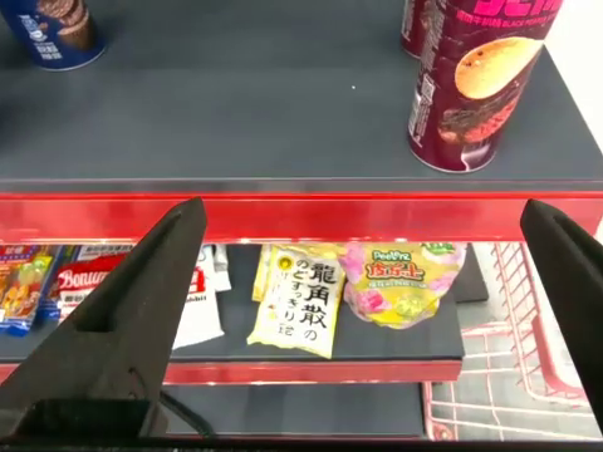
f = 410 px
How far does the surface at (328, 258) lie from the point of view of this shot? roughly 703 mm
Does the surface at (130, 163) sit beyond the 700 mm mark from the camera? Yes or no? no
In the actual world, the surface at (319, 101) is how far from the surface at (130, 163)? roughly 152 mm
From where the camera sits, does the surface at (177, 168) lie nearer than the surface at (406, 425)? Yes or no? yes
